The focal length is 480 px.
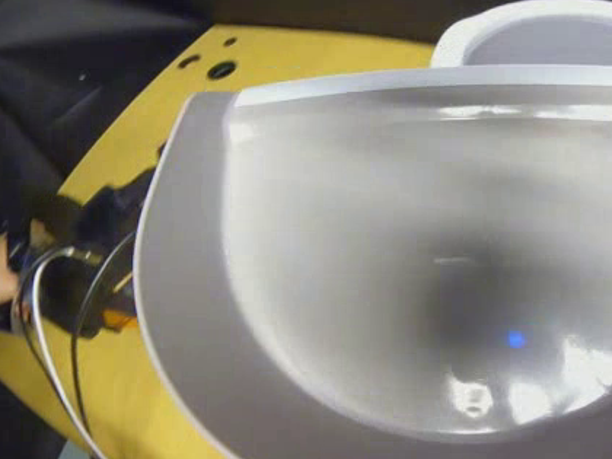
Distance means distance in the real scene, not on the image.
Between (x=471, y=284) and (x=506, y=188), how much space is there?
0.128 feet

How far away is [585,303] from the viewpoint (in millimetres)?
128

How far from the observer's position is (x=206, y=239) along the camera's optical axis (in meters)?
0.169

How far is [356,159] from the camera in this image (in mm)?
165

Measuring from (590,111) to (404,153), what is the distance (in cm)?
6.9

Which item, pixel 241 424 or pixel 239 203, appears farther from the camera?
pixel 239 203

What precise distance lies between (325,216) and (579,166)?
0.091m

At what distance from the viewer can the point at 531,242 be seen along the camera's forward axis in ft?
0.459

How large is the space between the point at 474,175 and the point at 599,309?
6.7cm

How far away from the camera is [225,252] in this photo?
6.78 inches

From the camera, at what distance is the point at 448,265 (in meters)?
0.149

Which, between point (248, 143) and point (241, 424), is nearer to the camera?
point (241, 424)

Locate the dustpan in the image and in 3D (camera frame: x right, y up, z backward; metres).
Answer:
(471, 271), at (0.054, -0.016, -0.146)

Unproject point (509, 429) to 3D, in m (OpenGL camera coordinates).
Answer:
(0.060, -0.072, -0.123)

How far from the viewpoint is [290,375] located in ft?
0.501

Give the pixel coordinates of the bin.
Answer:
(589, 32)

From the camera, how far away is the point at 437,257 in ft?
0.496

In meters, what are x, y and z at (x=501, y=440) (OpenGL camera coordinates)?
(0.056, -0.075, -0.121)
